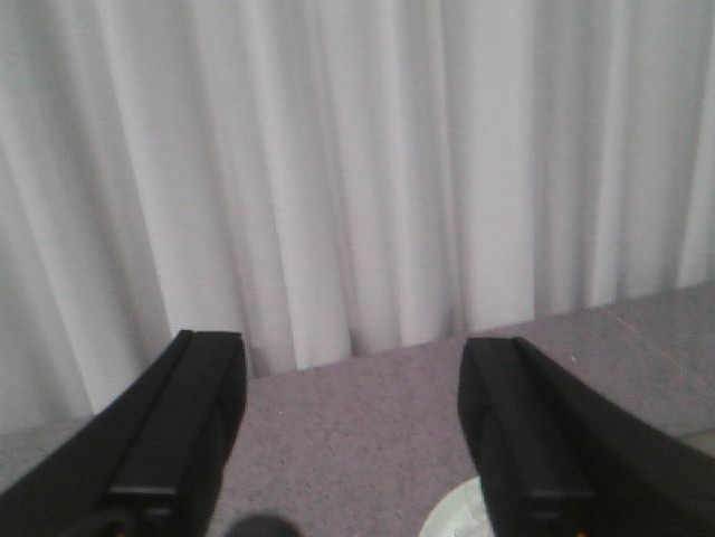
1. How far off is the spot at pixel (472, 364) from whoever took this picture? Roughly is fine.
0.11 m.
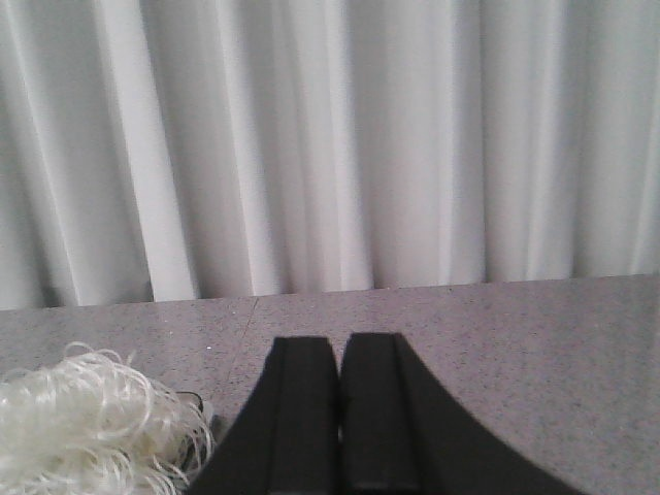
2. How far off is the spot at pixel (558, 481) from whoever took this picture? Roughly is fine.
0.06 m.
